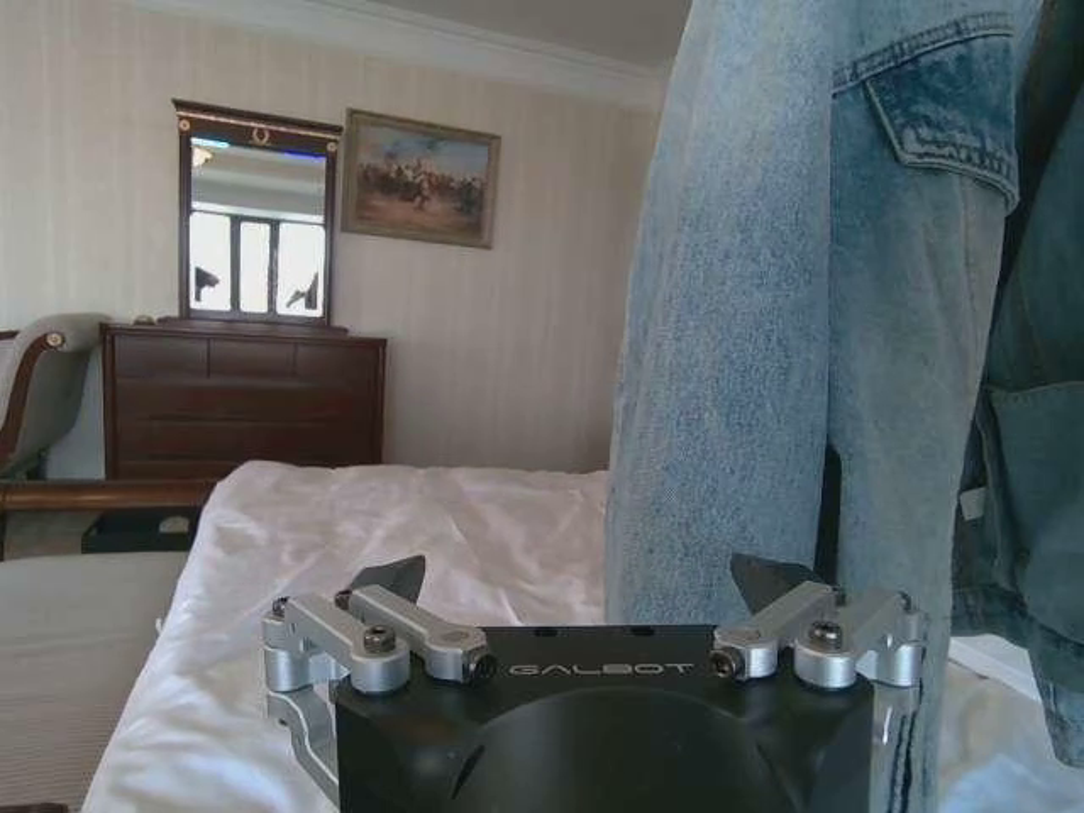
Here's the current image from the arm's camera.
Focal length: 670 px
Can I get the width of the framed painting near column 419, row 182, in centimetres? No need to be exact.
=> 78
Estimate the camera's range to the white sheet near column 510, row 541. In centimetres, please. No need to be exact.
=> 127
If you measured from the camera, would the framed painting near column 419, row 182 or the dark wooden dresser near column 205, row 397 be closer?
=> dark wooden dresser
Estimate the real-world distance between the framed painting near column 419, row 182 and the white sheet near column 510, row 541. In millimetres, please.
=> 2693
